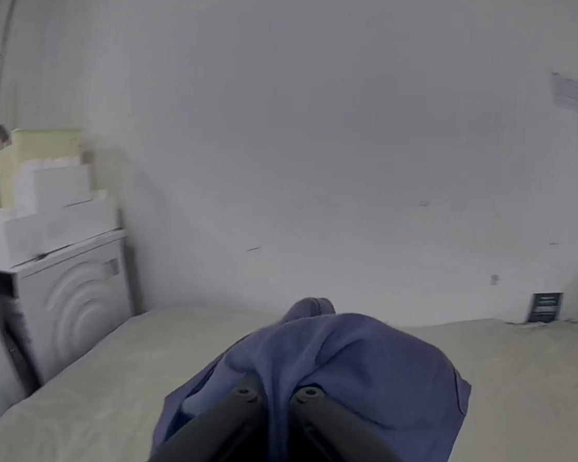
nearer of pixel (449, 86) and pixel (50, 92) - pixel (449, 86)
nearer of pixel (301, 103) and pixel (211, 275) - pixel (301, 103)
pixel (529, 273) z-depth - 94.0 centimeters
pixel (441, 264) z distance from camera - 102.8 centimeters
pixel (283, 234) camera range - 115.2 centimeters
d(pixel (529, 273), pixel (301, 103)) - 113.6 centimeters
